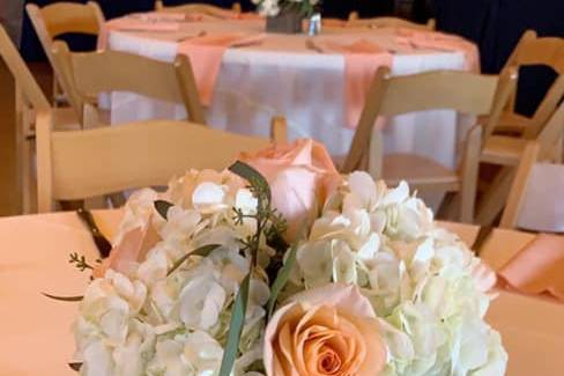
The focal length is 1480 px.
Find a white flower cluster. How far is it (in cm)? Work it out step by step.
Location: (403, 279)
Opposite edges: (329, 200), (494, 374)
Size in pixels = √((494 - 329)² + (374 - 200)²) = 240 px
True size ≈ 15.4 cm
Distance = focal length × true size / size in pixels = 1480 × 15.4 / 240 = 95.0 cm
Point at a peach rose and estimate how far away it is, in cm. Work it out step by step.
Location: (325, 336)
Opposite edges: (265, 341), (379, 330)
Size in pixels = √((379 - 265)² + (341 - 330)²) = 115 px
True size ≈ 7.2 cm
Distance = focal length × true size / size in pixels = 1480 × 7.2 / 115 = 92.7 cm
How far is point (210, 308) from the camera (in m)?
0.923
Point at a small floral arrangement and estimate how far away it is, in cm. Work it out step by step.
Location: (284, 279)
Opposite edges: (76, 258), (489, 282)
Size in pixels = √((489 - 76)² + (282 - 258)²) = 414 px
True size ≈ 26.5 cm
Distance = focal length × true size / size in pixels = 1480 × 26.5 / 414 = 94.7 cm
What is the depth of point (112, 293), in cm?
96.4
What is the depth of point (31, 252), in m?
1.398
